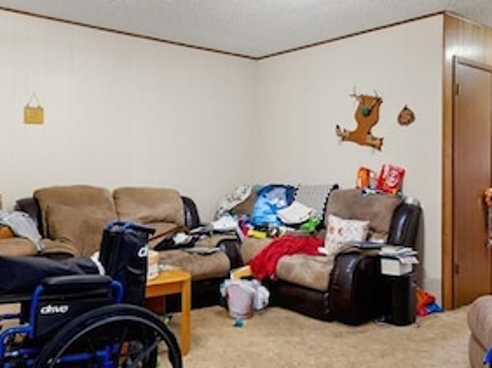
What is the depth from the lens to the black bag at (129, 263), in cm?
220.1
